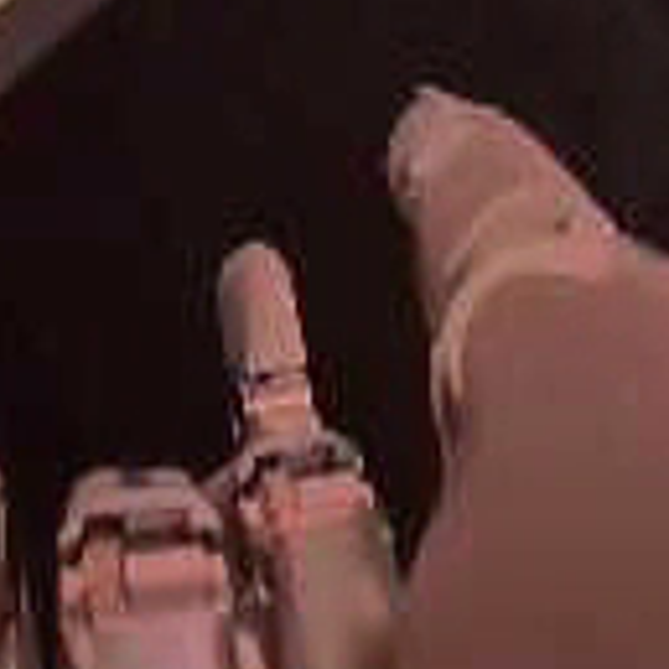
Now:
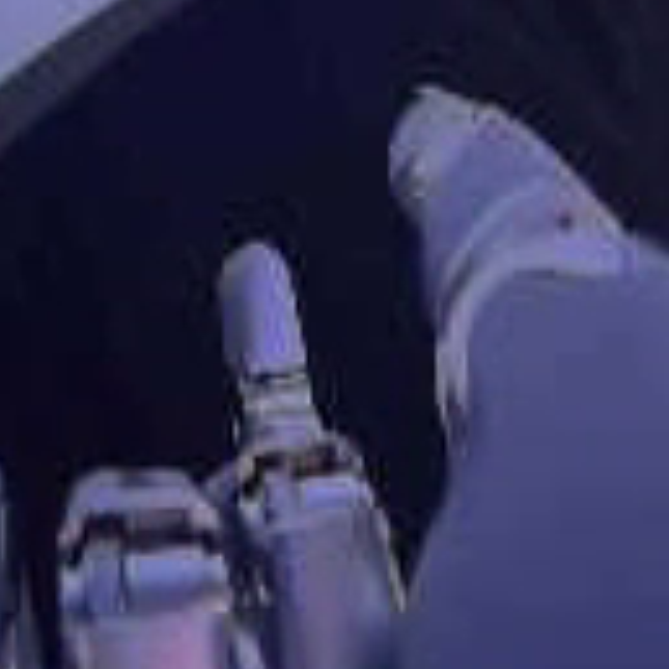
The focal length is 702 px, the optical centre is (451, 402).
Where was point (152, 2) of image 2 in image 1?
out of view
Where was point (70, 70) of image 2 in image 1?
out of view
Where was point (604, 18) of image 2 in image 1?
out of view
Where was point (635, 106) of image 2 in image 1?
out of view
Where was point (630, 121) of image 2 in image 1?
out of view
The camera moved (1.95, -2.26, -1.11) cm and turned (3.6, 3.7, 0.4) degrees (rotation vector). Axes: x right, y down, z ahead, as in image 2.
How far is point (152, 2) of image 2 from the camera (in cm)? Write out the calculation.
In image 1: out of view, so can't triangulate
Estimated depth ~ 28.4 cm
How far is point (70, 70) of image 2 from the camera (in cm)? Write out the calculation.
In image 1: out of view, so can't triangulate
Estimated depth ~ 26.0 cm
